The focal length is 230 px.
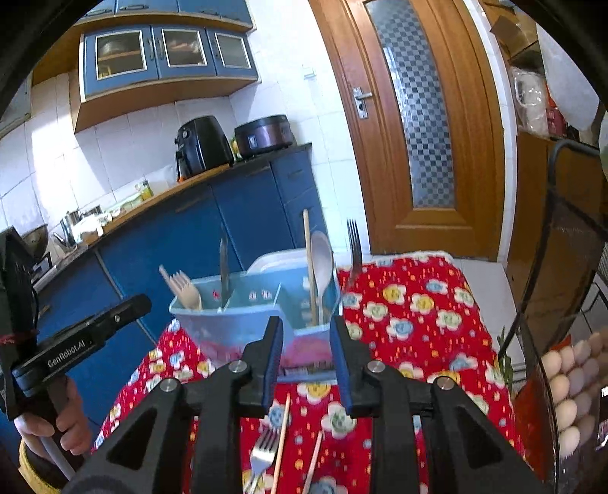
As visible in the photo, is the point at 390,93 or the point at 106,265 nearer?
the point at 106,265

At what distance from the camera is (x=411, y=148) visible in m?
1.039

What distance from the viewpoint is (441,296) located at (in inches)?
12.55

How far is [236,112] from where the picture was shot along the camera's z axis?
4.458 feet

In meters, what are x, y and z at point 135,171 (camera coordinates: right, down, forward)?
(-0.859, -0.467, 0.881)

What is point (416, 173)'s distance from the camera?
3.610ft

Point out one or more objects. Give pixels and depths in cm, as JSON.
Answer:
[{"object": "caddy", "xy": [228, 323], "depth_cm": 21.7}, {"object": "metal fork", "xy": [264, 448], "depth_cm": 18.8}]

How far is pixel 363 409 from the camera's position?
0.064 meters

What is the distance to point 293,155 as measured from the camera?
47.00 inches

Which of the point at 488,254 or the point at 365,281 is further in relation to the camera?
the point at 488,254

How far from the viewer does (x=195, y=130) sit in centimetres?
83.2

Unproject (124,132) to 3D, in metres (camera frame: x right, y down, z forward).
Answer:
(-0.918, -0.671, 0.773)

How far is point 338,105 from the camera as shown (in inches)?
42.67

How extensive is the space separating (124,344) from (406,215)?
4.768 feet

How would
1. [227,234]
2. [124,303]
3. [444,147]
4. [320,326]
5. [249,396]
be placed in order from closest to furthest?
[249,396], [124,303], [320,326], [227,234], [444,147]

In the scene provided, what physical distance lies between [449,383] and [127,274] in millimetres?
731

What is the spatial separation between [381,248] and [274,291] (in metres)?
1.308

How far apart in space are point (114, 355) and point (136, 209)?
0.434 m
